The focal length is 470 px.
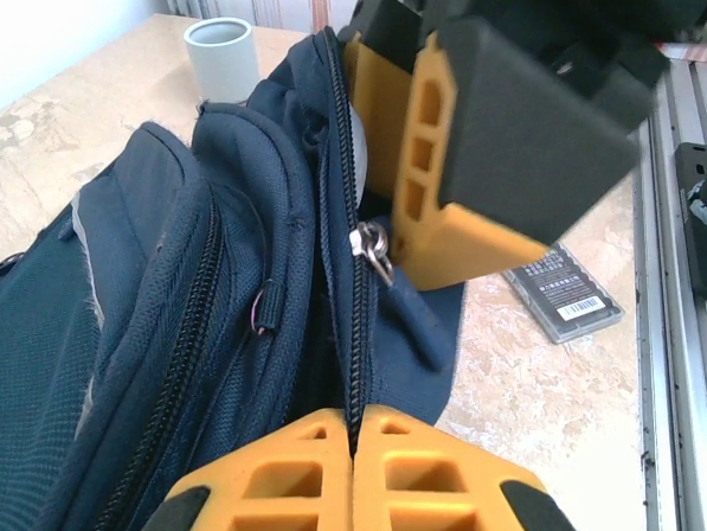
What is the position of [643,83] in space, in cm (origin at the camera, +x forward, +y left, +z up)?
(10.6, -6.7, 4.2)

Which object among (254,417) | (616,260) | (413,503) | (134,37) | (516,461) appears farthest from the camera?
(134,37)

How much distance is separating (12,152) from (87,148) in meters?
0.081

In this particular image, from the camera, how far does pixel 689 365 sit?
1.016ft

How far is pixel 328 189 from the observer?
0.105 m

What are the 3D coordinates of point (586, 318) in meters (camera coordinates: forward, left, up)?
(0.325, -0.163, -0.037)

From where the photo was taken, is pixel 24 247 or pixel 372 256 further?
pixel 24 247

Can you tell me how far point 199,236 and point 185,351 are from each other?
0.026 meters

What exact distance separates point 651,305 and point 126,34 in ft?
2.501

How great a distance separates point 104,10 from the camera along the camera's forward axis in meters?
0.710

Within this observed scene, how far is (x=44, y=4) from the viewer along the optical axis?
61.7 cm

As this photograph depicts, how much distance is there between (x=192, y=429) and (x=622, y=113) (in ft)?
0.398

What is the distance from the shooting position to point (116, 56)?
640 mm

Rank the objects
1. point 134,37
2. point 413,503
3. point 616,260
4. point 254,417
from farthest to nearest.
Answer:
point 134,37 → point 616,260 → point 254,417 → point 413,503

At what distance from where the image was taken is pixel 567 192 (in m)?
0.104

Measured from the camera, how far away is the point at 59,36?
0.650 meters

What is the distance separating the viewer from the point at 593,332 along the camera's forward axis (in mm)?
327

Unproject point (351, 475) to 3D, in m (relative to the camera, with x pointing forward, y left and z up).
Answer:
(0.066, 0.000, -0.030)

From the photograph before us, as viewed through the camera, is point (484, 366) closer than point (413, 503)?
No

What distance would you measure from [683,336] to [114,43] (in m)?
0.773

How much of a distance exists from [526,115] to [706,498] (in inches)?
10.79

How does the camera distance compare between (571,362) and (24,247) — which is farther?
(24,247)

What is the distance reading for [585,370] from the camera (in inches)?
12.13
